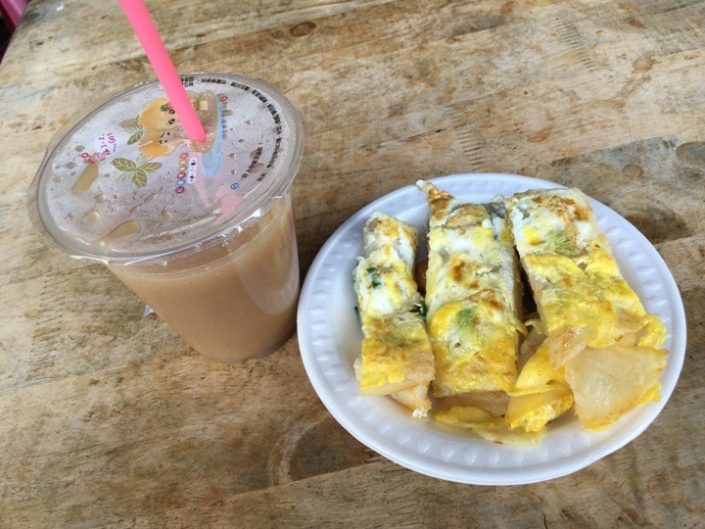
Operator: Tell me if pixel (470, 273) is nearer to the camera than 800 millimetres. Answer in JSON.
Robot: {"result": true}
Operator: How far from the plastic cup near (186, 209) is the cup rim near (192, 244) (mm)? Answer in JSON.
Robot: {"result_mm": 17}
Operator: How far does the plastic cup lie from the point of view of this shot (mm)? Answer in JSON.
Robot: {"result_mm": 326}
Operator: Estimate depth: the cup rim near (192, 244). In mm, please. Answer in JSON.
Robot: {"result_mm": 315}
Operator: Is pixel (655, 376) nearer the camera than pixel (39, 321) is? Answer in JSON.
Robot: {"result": true}
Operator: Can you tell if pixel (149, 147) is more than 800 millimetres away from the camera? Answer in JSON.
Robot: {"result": false}
